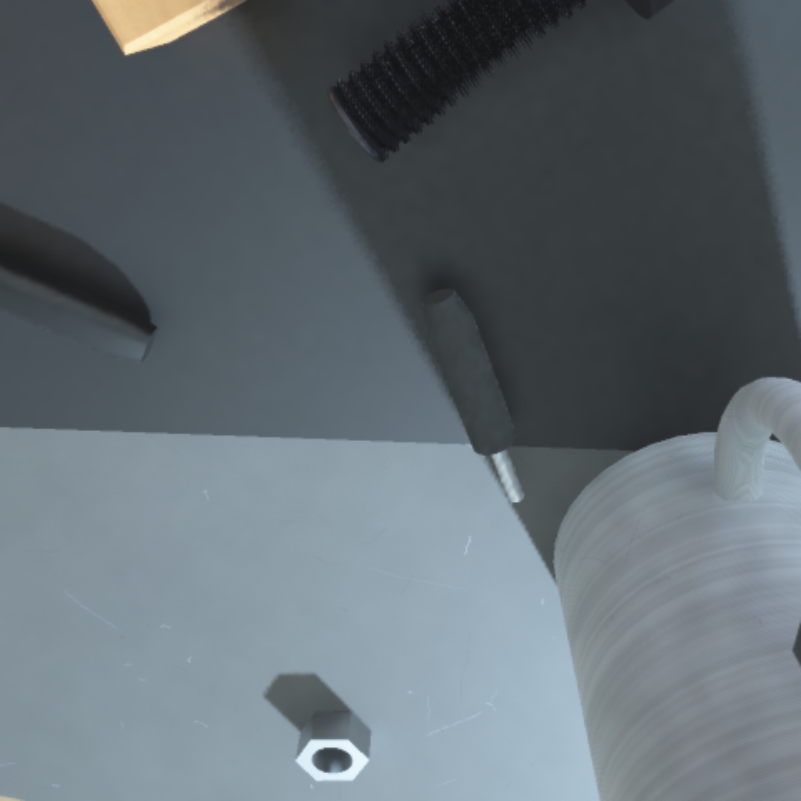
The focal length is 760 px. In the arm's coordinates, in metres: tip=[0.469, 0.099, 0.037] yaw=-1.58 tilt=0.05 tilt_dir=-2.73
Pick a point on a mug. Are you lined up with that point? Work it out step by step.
Mug: pixel (716, 601)
Where the gripper would land: (394, 314)
Gap right in the picture ≈ 0.061 m
Gap up in the picture ≈ -0.034 m
Picture right, in the arm's axes = (cos(yaw), sin(yaw)) = (cos(-1.58), sin(-1.58)) = (-0.009, -1.000)
Picture up, in the arm's axes = (-sin(yaw), cos(yaw)) = (1.000, -0.009)
Move = gap right × picture right + gap up × picture up = 0.061 × (-0.009, -1.000) + (-0.034) × (1.000, -0.009) = (-0.035, -0.061) m
New position = tip + move = (0.469, 0.099) + (-0.035, -0.061) = (0.434, 0.038) m
Length of the move = √((-0.035)² + (-0.061)²) = 0.070 m
Lined up (within 0.02 m)? 0.070 ≥ 0.02, so no
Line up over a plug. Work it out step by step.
Plug: pixel (473, 382)
Where the gripper would land: (394, 314)
Gap right in the picture ≈ 0.017 m
Gap up in the picture ≈ -0.012 m
Picture right, in the arm's axes = (cos(yaw), sin(yaw)) = (cos(-1.58), sin(-1.58)) = (-0.009, -1.000)
Picture up, in the arm's axes = (-sin(yaw), cos(yaw)) = (1.000, -0.009)
Move = gap right × picture right + gap up × picture up = 0.017 × (-0.009, -1.000) + (-0.012) × (1.000, -0.009) = (-0.012, -0.017) m
New position = tip + move = (0.469, 0.099) + (-0.012, -0.017) = (0.457, 0.082) m
Length of the move = √((-0.012)² + (-0.017)²) = 0.021 m
Lined up before moving (within 0.02 m)? 0.021 ≥ 0.02, so no
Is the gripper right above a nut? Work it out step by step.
Nut: pixel (334, 735)
Where the gripper would land: (394, 314)
Gap right in the picture ≈ -0.021 m
Gap up in the picture ≈ -0.132 m
Picture right, in the arm's axes = (cos(yaw), sin(yaw)) = (cos(-1.58), sin(-1.58)) = (-0.009, -1.000)
Picture up, in the arm's axes = (-sin(yaw), cos(yaw)) = (1.000, -0.009)
Move = gap right × picture right + gap up × picture up = -0.021 × (-0.009, -1.000) + (-0.132) × (1.000, -0.009) = (-0.132, 0.022) m
New position = tip + move = (0.469, 0.099) + (-0.132, 0.022) = (0.337, 0.121) m
Length of the move = √((-0.132)² + 0.022²) = 0.134 m
Lined up (within 0.02 m)? 0.134 ≥ 0.02, so no
